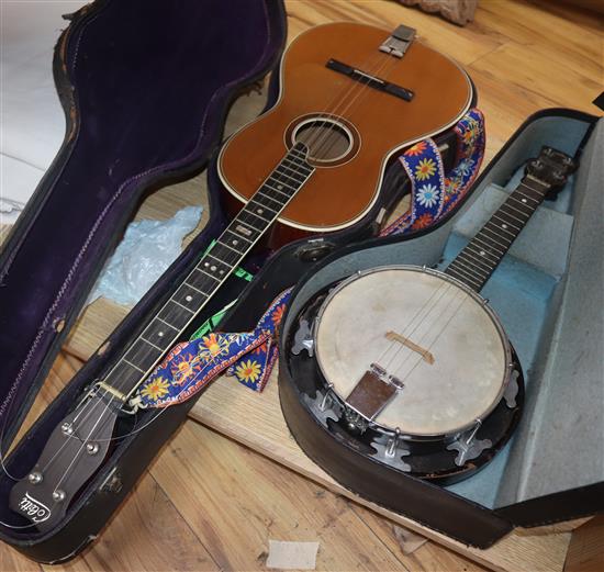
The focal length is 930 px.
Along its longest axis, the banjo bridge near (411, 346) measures 0.054 metres.
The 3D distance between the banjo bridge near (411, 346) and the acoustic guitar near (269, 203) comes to 0.232 metres.
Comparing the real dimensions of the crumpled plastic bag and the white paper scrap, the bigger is the crumpled plastic bag.
